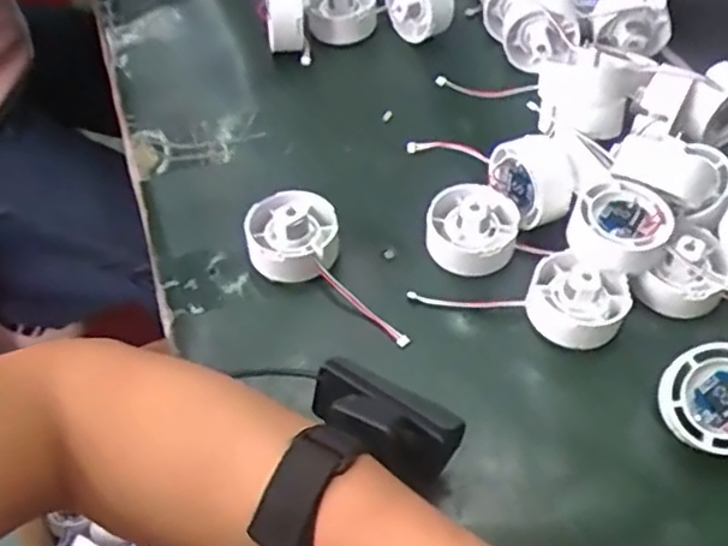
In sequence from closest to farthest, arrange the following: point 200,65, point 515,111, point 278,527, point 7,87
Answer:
point 278,527
point 515,111
point 200,65
point 7,87

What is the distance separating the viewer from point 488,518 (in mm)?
357

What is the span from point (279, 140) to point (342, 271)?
0.12 m

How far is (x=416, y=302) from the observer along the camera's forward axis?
0.45 meters

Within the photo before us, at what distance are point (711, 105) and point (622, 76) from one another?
60 millimetres

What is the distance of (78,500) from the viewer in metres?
0.33

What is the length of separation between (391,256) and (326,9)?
241 millimetres

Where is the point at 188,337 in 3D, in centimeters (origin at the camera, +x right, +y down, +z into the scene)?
(-10.4, 3.8, 45.0)

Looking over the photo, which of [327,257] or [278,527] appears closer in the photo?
[278,527]

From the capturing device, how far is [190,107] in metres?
0.60

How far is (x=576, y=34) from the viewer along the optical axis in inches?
22.33

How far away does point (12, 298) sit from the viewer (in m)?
1.03

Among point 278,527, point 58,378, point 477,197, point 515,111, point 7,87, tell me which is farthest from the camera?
point 7,87

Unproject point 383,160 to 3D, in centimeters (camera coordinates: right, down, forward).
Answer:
(1.4, -8.0, 54.6)

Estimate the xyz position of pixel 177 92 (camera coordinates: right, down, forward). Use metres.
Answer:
(-0.143, -0.138, 0.585)

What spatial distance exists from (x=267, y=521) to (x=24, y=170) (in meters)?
0.70

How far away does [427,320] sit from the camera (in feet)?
1.46

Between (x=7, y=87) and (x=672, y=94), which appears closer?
(x=672, y=94)

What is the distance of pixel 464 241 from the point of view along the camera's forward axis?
1.518ft

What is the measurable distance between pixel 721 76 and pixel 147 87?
41.9cm

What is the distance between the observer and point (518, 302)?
17.58 inches

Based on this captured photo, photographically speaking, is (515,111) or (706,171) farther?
(515,111)

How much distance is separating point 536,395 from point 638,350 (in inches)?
2.72
